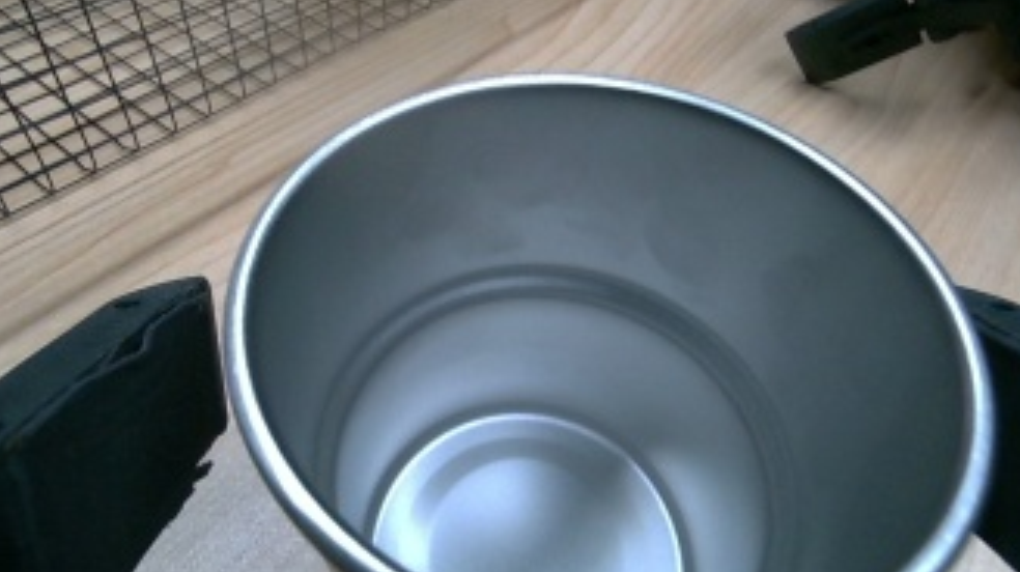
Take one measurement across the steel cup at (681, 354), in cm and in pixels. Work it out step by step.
True span: about 7.0 cm
Edge pixels: (225, 354), (984, 354)
Span in pixels = 984 - 225 = 759 px
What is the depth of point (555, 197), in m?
0.110
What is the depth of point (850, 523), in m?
0.076
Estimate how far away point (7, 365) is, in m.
0.158
